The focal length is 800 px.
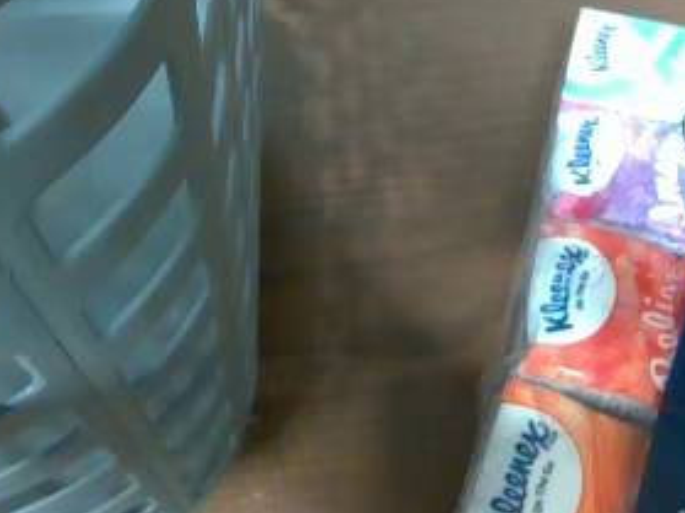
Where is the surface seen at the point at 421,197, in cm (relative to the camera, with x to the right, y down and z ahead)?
(3.2, -2.4, 31.7)

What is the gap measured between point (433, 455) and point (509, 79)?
0.17 m

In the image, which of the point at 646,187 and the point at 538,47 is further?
the point at 538,47

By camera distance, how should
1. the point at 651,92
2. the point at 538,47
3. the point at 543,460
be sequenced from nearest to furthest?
the point at 543,460 → the point at 651,92 → the point at 538,47

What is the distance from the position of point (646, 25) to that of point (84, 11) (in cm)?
22.8

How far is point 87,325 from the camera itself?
4.12 inches

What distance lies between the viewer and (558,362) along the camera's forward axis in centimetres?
21.0

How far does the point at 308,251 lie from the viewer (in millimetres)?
306

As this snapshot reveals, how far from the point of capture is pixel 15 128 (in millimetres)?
73

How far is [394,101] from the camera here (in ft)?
1.13

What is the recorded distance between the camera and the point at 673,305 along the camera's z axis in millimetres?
217

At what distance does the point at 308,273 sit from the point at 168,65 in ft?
0.69

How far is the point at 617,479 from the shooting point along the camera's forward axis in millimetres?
197

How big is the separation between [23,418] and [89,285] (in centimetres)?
2.7

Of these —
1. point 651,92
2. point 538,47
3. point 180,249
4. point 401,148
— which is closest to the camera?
point 180,249

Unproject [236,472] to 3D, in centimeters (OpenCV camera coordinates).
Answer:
(-3.3, 6.8, 26.4)

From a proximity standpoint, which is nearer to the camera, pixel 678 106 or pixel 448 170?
pixel 678 106

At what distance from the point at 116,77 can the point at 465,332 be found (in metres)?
0.22

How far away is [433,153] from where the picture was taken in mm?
328

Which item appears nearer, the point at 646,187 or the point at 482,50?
the point at 646,187

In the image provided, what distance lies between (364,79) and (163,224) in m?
0.24

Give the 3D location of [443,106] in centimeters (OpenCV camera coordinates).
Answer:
(4.4, -6.5, 34.1)

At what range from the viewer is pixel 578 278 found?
223 mm
